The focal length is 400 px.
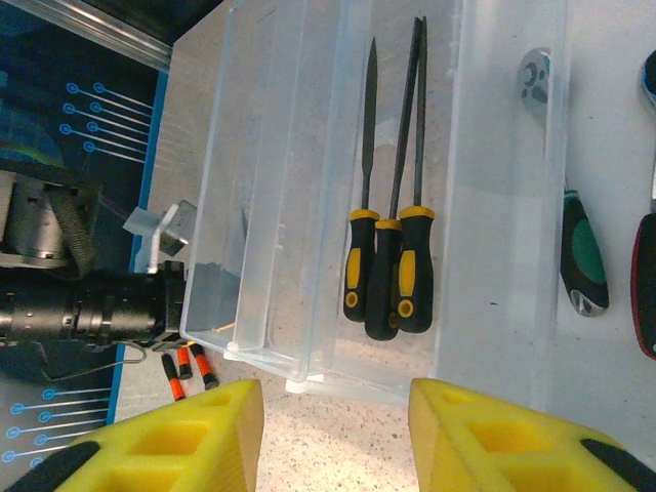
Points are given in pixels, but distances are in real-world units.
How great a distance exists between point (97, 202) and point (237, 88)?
129 millimetres

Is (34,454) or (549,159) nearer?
(549,159)

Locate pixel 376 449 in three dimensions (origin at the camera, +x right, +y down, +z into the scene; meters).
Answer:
(0.035, 0.147, 0.293)

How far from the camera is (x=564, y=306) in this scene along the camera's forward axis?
0.22 m

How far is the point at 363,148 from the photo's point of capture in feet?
0.78

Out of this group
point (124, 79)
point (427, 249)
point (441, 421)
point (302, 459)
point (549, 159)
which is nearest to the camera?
point (441, 421)

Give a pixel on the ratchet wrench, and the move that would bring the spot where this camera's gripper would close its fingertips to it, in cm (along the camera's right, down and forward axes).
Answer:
[574,240], offset (12.3, -4.0, 10.9)

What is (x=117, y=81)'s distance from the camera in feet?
2.42

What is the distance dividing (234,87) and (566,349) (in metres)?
0.26

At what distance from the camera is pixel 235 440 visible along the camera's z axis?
0.227ft

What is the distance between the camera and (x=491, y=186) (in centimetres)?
25.9

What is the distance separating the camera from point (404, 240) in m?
0.20

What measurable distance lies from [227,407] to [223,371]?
0.41 meters

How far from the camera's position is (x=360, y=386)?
7.08 inches

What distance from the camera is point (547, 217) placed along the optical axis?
0.23 metres

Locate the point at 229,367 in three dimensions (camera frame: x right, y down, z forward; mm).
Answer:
(-112, 131, 446)

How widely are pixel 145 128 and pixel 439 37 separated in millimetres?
646

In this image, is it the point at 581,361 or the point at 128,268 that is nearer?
the point at 581,361

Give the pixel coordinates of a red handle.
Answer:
(646, 292)
